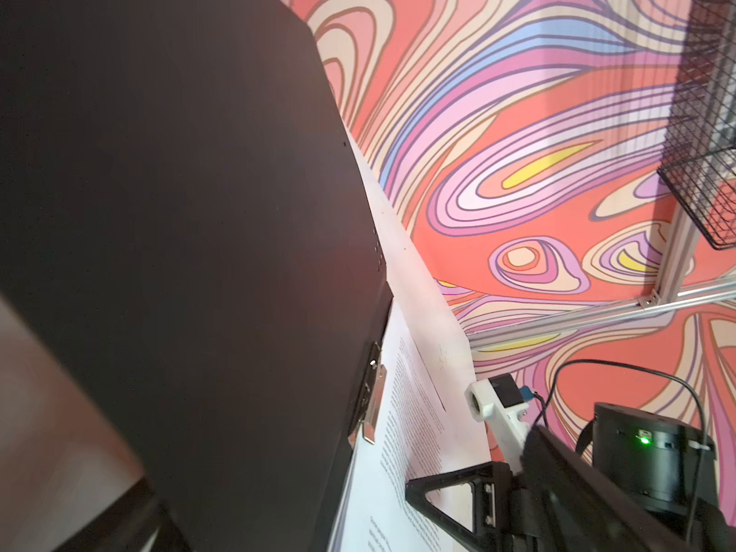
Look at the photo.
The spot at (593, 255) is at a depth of 25.8 in.
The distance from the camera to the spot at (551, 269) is 27.2 in.
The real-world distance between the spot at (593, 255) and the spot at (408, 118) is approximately 19.6 in.
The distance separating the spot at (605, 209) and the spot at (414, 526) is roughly 23.3 in.
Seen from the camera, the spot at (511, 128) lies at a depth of 18.2 in.
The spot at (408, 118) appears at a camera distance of 17.7 in.
